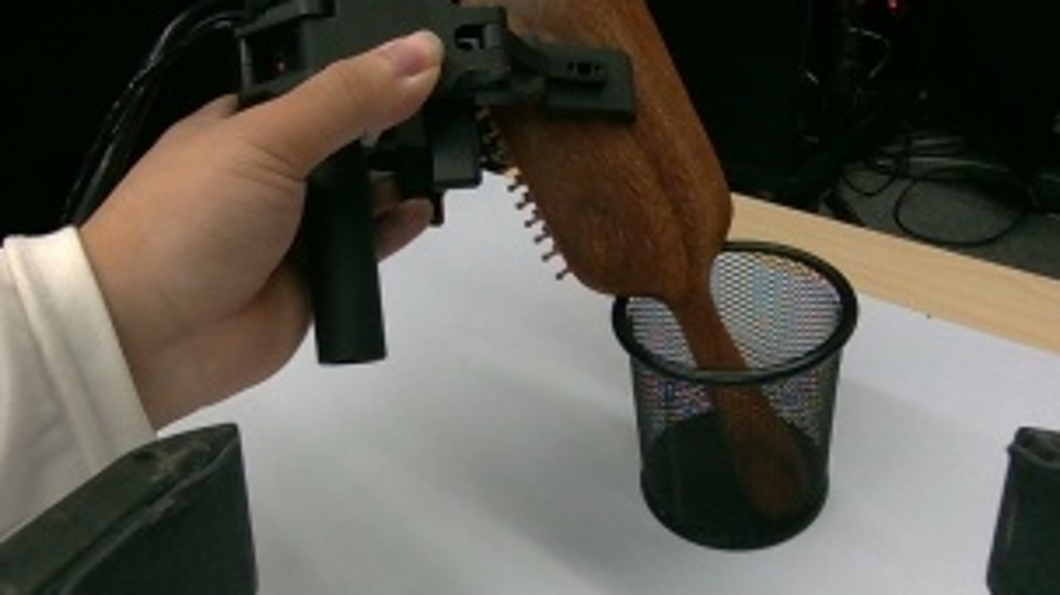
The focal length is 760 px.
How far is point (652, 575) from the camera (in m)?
0.317
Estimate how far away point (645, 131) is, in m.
0.284
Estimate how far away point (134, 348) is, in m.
0.216
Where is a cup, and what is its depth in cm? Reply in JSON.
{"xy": [736, 425], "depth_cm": 27.5}
